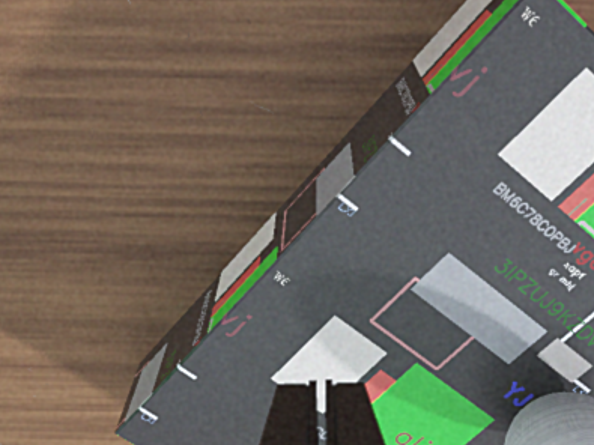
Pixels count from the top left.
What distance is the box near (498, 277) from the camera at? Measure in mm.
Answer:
218 millimetres
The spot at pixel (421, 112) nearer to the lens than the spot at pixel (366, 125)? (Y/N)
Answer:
Y
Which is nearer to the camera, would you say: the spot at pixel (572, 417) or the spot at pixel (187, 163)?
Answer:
The spot at pixel (572, 417)
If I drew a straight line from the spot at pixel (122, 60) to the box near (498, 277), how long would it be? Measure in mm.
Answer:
136 millimetres
